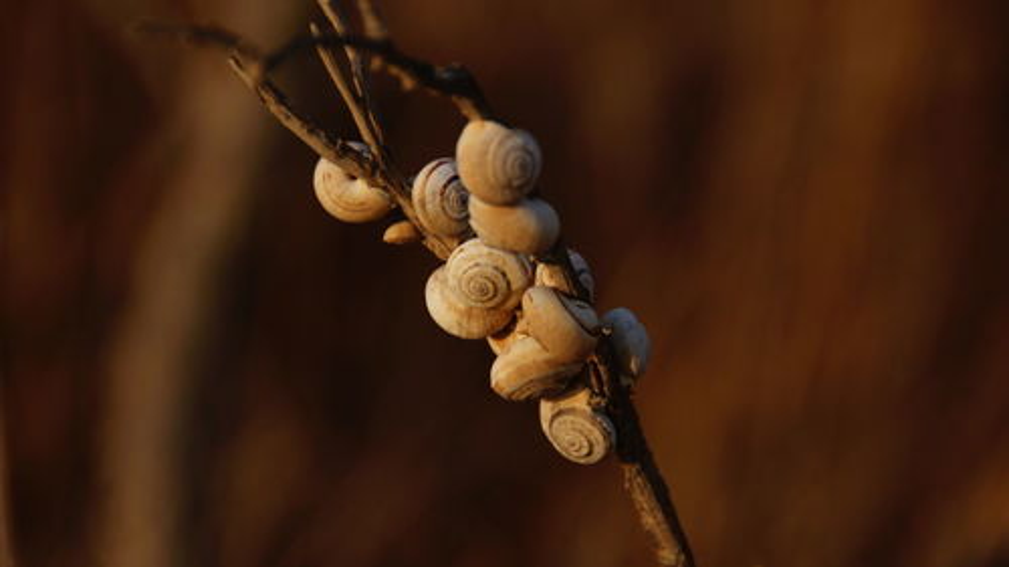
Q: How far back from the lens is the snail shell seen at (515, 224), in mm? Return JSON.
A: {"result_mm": 236}
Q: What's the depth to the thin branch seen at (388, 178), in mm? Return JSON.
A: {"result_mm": 261}
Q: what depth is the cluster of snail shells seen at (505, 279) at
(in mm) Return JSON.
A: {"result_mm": 255}
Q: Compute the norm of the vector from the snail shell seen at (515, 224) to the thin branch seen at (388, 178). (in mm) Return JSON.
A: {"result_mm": 34}
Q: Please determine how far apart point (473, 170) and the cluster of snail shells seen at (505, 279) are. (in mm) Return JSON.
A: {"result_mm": 31}
